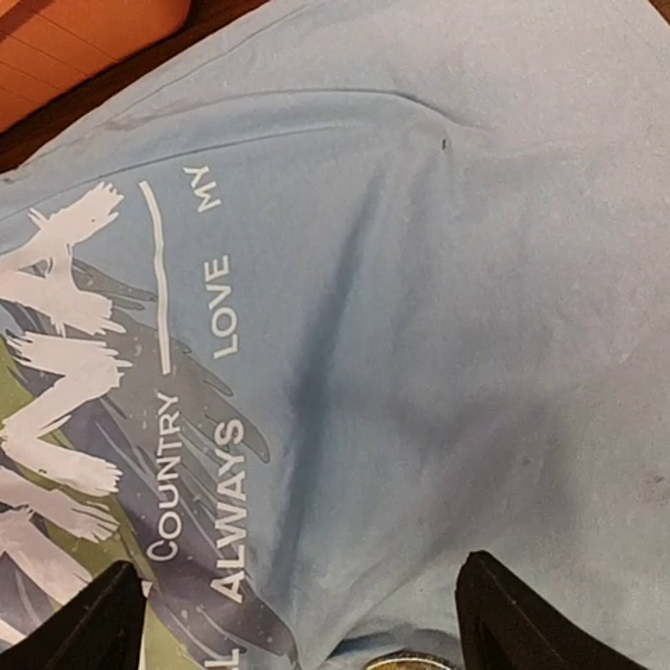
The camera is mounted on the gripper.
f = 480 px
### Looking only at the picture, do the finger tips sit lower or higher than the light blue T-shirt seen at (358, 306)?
lower

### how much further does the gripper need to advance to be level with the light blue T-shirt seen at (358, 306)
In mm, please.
95 millimeters

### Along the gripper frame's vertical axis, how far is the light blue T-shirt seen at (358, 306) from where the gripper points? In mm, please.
up by 28 millimeters

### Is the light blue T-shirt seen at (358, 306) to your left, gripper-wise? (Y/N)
N

